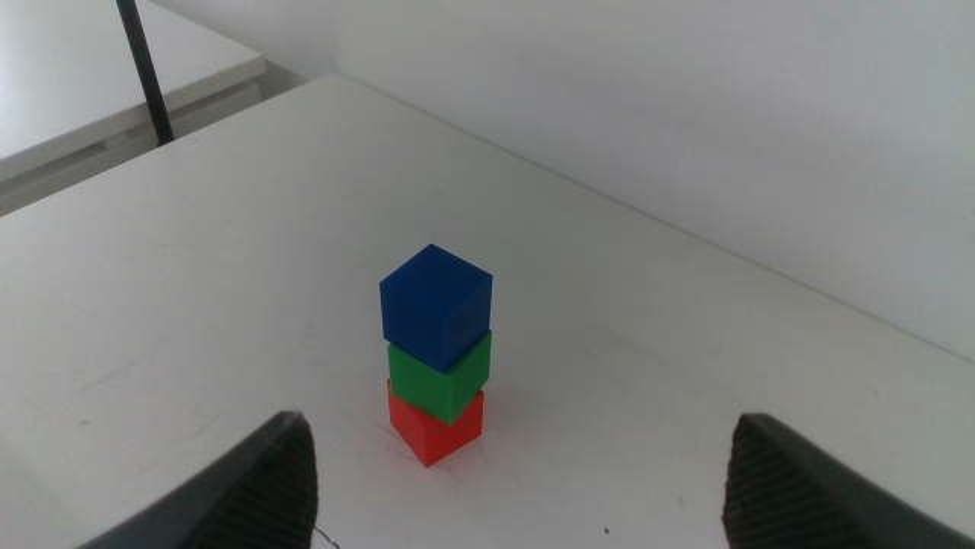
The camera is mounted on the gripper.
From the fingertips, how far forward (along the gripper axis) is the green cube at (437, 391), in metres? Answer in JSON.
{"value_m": 0.291}
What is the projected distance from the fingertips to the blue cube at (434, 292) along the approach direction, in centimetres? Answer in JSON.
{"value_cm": 28.2}
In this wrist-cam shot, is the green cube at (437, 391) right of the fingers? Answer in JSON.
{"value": false}
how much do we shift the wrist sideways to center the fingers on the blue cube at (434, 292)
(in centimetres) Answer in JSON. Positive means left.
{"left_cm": 3.9}
